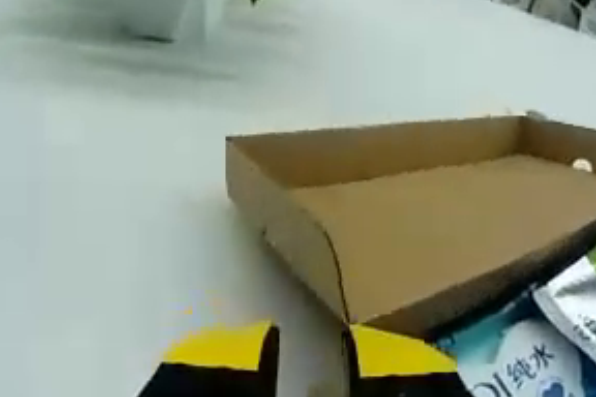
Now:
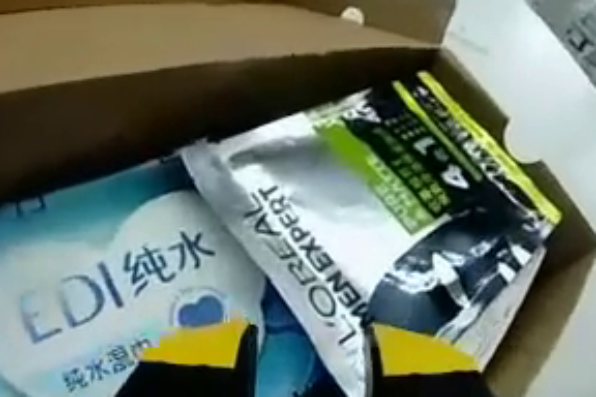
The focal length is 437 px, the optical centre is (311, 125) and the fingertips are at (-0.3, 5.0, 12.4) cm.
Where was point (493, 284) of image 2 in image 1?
out of view
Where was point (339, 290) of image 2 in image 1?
out of view
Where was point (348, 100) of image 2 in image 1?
out of view
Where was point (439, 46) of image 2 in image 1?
out of view
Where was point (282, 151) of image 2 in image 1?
[581, 286]
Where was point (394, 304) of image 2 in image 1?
out of view
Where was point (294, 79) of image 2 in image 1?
[584, 236]
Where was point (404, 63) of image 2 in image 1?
out of view
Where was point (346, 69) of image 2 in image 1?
out of view
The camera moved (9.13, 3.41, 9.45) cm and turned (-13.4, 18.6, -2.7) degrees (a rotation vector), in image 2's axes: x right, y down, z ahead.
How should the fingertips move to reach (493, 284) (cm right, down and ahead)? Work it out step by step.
Same point in image 1: out of view, so can't triangulate
Depth ≈ 16.6 cm
Right of the camera ≈ 7.7 cm
Down from the camera ≈ 6.8 cm
From the fingertips = (right, down, depth) - fingertips = (7.7, 6.8, 16.6) - (-0.3, 5.0, 12.4) = (8.0, 1.8, 4.2) cm
Between the fingers? no
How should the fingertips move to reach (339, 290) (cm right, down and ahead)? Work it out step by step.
Same point in image 1: out of view, so can't triangulate
Depth ≈ 14.1 cm
Right of the camera ≈ 0.9 cm
Down from the camera ≈ 5.6 cm
From the fingertips = (right, down, depth) - fingertips = (0.9, 5.6, 14.1) - (-0.3, 5.0, 12.4) = (1.2, 0.6, 1.7) cm
Between the fingers? no
